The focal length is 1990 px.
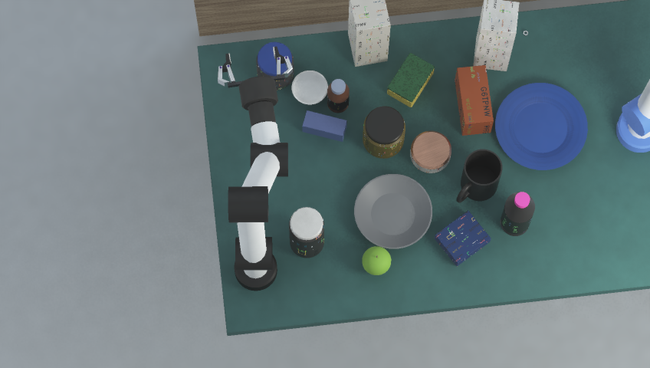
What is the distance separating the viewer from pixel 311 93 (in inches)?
166.30

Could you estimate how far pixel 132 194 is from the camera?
5.033m

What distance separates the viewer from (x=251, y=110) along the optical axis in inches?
153.48

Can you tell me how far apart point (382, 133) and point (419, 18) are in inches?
44.71

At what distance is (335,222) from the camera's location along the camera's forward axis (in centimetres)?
414.3

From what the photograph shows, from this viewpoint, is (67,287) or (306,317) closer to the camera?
(306,317)

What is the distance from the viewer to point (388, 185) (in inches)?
163.57

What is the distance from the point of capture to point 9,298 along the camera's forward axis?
16.246 feet

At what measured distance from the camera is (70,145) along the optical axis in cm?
507.2

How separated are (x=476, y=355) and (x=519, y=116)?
90.2 centimetres

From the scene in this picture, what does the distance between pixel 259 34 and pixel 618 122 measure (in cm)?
128.7

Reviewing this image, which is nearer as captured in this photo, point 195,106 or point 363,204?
point 363,204

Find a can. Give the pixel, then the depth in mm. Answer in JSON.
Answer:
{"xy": [431, 152], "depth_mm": 4152}

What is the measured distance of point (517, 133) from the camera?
4.198 m

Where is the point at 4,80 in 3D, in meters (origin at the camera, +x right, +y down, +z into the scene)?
(-0.825, -0.267, 5.124)

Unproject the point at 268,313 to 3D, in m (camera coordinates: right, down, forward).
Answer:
(-0.115, 0.265, 4.085)

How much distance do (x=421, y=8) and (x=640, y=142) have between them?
3.719 feet
